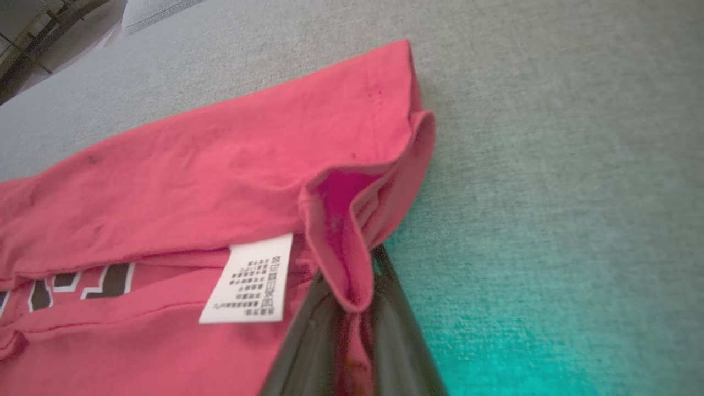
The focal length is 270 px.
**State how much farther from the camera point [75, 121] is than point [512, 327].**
12.5 cm

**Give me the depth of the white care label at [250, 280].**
9.4 cm

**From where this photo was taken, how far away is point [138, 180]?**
12.9 cm

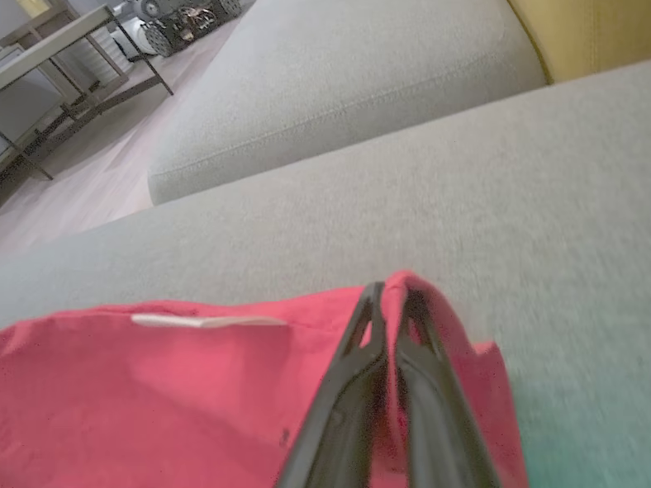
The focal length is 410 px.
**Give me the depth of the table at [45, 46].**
190.5 cm

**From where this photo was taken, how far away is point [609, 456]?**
11.3 cm

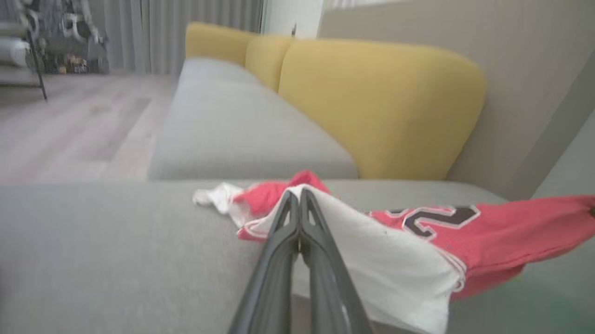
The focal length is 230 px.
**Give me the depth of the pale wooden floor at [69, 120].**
128.3 cm

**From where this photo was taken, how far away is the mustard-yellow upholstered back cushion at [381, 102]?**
67.1 cm

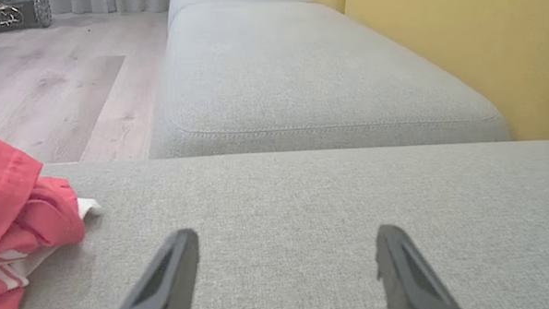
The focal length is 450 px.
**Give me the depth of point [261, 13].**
128.1 cm

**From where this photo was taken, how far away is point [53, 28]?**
299.5 cm

